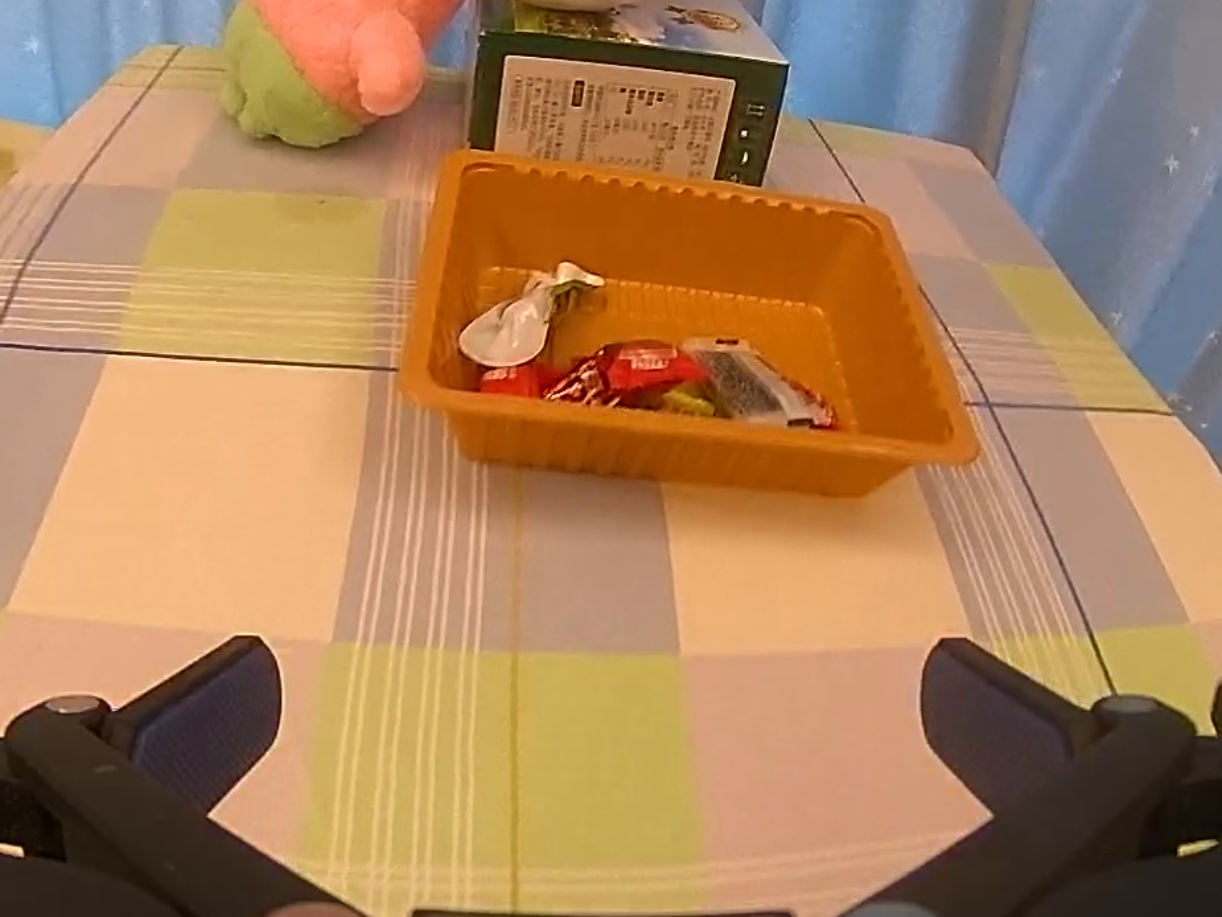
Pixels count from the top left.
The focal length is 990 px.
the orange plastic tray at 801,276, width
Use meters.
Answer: roughly 0.273 m
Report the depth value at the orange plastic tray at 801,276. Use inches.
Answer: roughly 23.8 in
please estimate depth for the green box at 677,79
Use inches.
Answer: roughly 24.2 in
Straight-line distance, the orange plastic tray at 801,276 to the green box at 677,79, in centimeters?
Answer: roughly 15.1 cm
